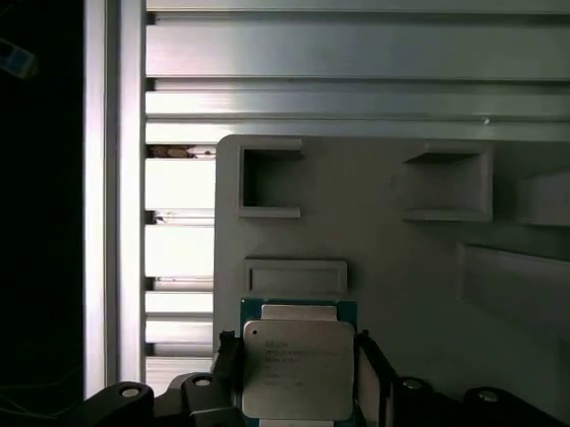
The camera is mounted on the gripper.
At what distance from the camera does the cpu at (296, 369) appear, in cm? Roughly is fine. Tell me briefly.
Answer: It's about 15 centimeters away.
Find the real distance, not the image one, between the grey fixture plate at (389, 300) and the cpu at (296, 369). Answer in cm. Roughly is fine. Tell me briefly.
Answer: It's about 10 centimeters.
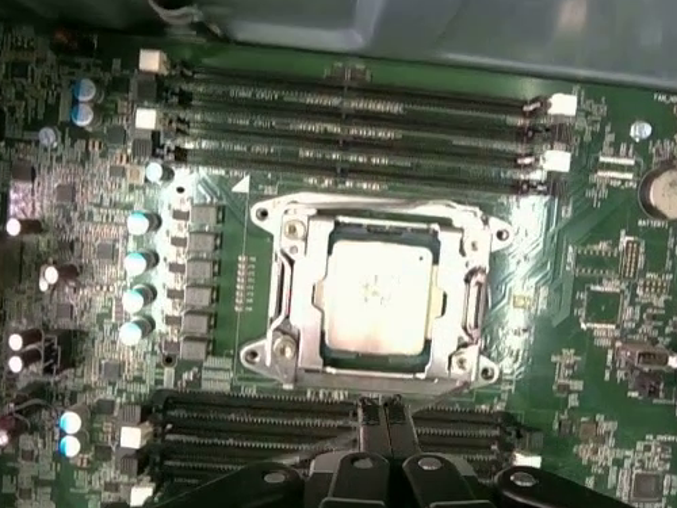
At what distance from the camera does the surface at (104, 62) appear, in cm? Roughly is fine. Tell me briefly.
Answer: It's about 20 centimeters away.
Find the real distance, not the image one, between the surface at (420, 274) and the chip at (379, 300). Answer in cm. Roughly is fine. Tell me briefly.
Answer: It's about 2 centimeters.
